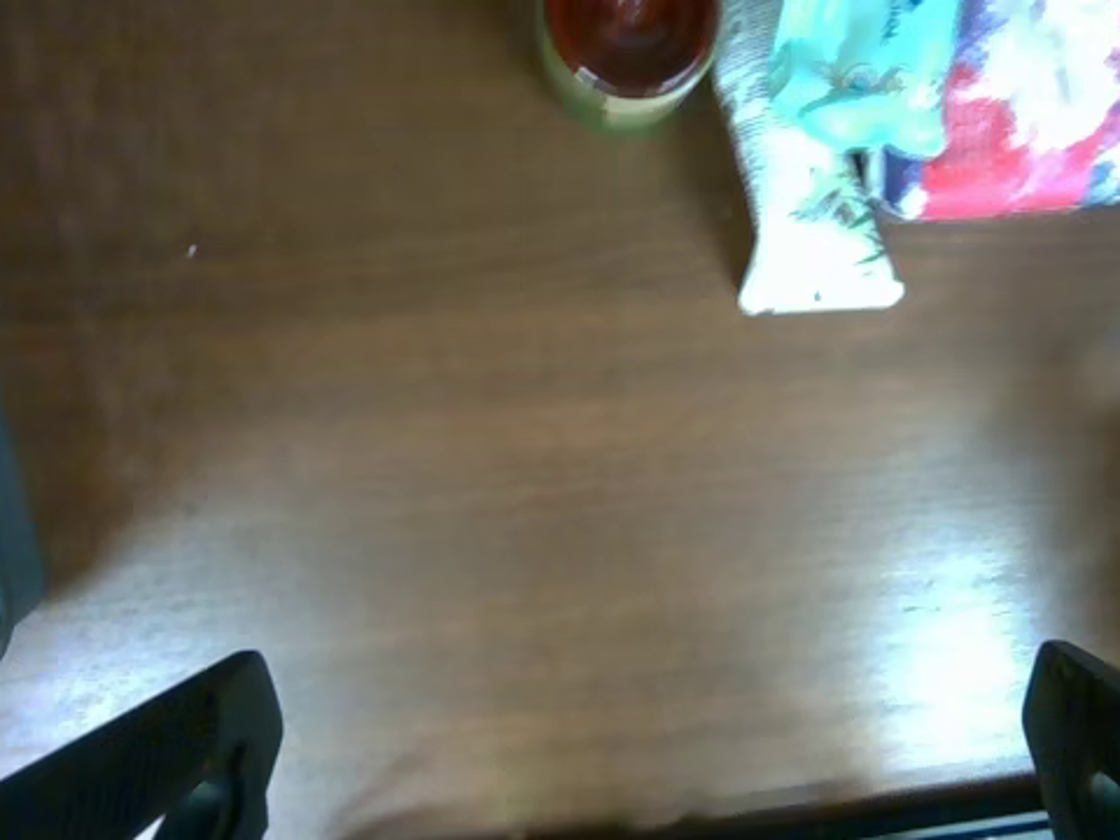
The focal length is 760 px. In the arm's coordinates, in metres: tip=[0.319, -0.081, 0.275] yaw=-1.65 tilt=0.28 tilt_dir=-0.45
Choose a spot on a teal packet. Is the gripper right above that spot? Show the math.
Teal packet: pixel (866, 50)
Where the gripper would land: (597, 376)
Gap right in the image ≈ 0.100 m
Gap up in the image ≈ 0.133 m
Image right, in the arm's axes = (cos(yaw), sin(yaw)) = (cos(-1.65), sin(-1.65)) = (-0.079, -0.997)
Image up, in the arm's axes = (-sin(yaw), cos(yaw)) = (0.997, -0.079)
Move = gap right × image right + gap up × image up = 0.100 × (-0.079, -0.997) + 0.133 × (0.997, -0.079) = (0.125, -0.110) m
Goal = tip + move = (0.319, -0.081) + (0.125, -0.110) = (0.444, -0.191) m
Distance to move = √(0.125² + (-0.110)²) = 0.167 m
Lined up (within 0.02 m)? 0.167 ≥ 0.02, so no
